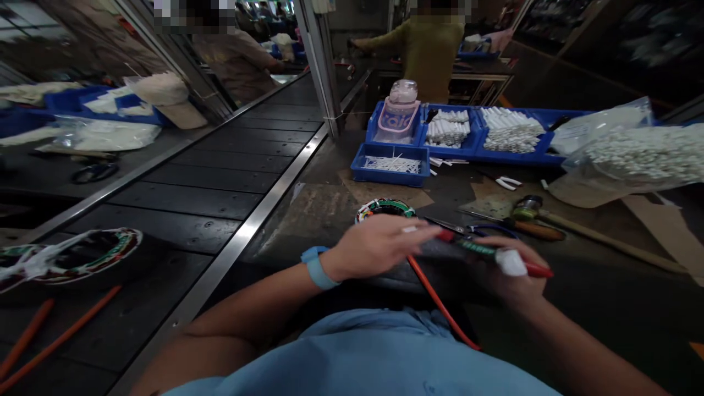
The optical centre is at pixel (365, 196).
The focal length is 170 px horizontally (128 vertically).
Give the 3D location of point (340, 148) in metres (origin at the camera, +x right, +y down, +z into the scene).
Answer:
(-0.087, -0.217, 0.591)

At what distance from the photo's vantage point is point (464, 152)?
1.610 feet

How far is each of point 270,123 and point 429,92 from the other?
3.482 ft

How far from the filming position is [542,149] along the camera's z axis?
18.06 inches

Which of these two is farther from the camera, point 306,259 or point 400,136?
point 400,136

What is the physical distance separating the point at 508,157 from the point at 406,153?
282 millimetres

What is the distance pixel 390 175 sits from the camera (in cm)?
43.1

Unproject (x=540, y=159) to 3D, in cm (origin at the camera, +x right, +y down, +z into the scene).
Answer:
(48.0, -13.3, 47.2)

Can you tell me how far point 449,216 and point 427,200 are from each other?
0.236ft

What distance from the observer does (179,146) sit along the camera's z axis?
0.636 metres

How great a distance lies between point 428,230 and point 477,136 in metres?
0.449

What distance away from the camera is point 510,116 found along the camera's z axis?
1.491 ft

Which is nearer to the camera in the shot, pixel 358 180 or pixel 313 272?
pixel 313 272

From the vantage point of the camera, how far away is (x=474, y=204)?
423 millimetres

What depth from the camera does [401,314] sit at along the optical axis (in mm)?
350

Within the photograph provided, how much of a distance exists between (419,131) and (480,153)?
19.1 centimetres

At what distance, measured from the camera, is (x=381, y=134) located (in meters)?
0.579

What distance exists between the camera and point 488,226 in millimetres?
382

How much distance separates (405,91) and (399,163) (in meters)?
0.235

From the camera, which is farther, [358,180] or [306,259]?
[358,180]

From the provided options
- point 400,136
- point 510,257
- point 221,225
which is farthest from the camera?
point 400,136

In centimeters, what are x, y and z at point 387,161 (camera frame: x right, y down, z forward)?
(6.6, -14.0, 51.6)

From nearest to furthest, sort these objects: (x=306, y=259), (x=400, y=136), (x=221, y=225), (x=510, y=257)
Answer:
1. (x=510, y=257)
2. (x=306, y=259)
3. (x=221, y=225)
4. (x=400, y=136)
